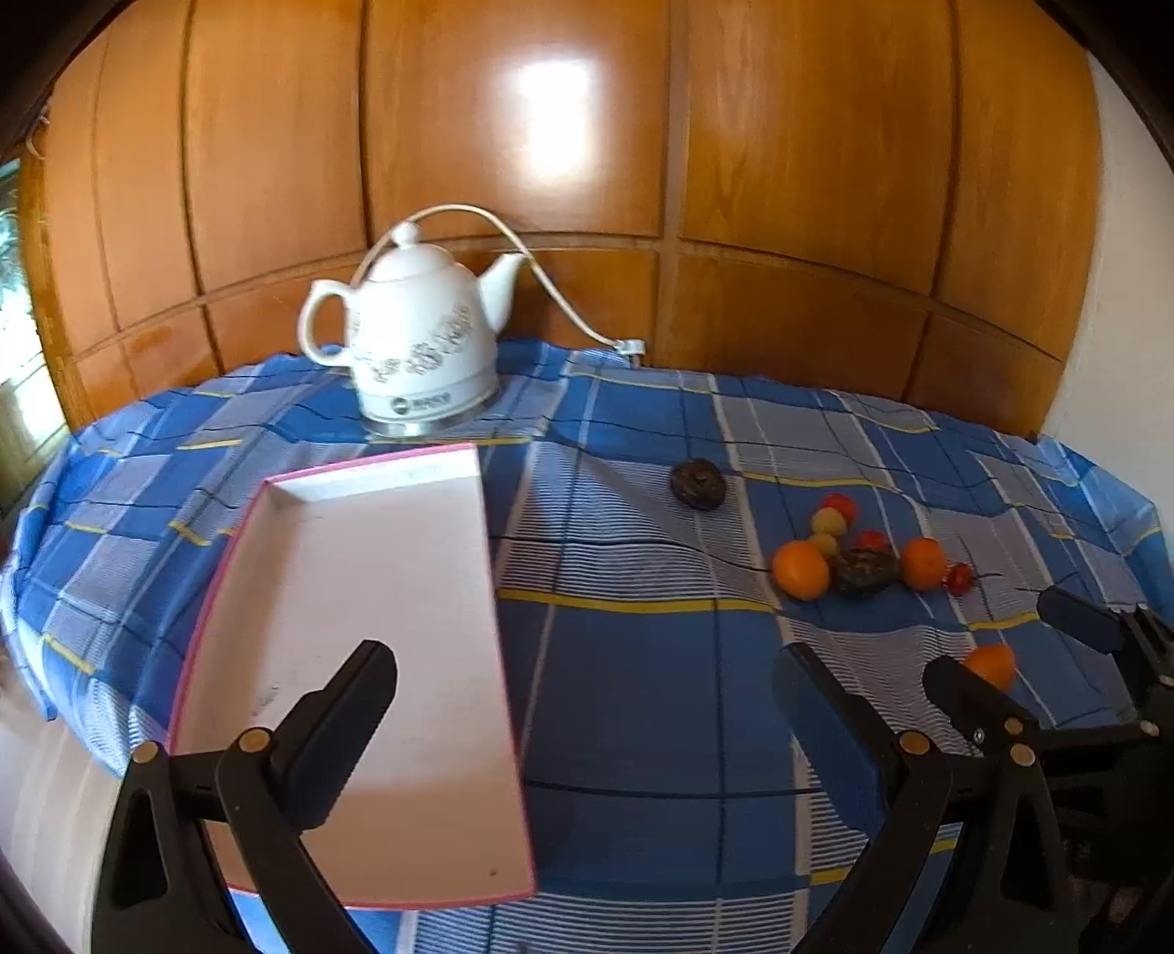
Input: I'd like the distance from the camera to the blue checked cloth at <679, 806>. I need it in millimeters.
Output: 164 mm
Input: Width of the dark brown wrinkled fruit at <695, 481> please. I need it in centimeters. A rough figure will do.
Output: 4 cm
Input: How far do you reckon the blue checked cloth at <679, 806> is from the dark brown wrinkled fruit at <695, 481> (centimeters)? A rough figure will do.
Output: 22 cm
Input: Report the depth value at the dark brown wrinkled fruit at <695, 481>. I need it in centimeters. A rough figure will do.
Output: 32 cm
